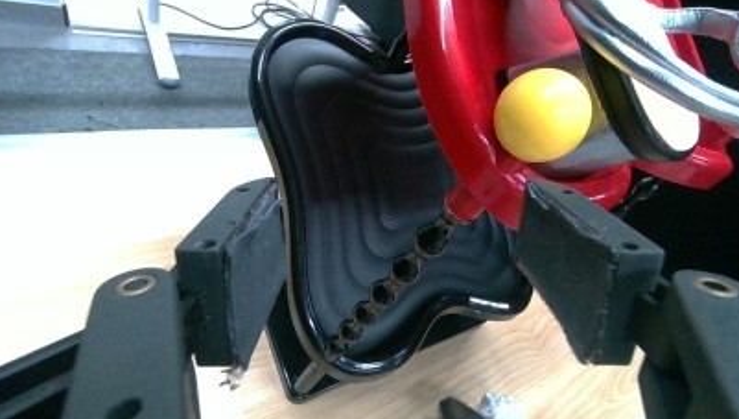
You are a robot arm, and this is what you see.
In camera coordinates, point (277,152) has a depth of 0.315 m.
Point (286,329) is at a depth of 0.394 m.
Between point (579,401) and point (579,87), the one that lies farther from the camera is point (579,401).
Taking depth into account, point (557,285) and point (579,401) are 0.517 m apart.
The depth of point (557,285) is 0.088 m.
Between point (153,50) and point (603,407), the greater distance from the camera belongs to point (153,50).
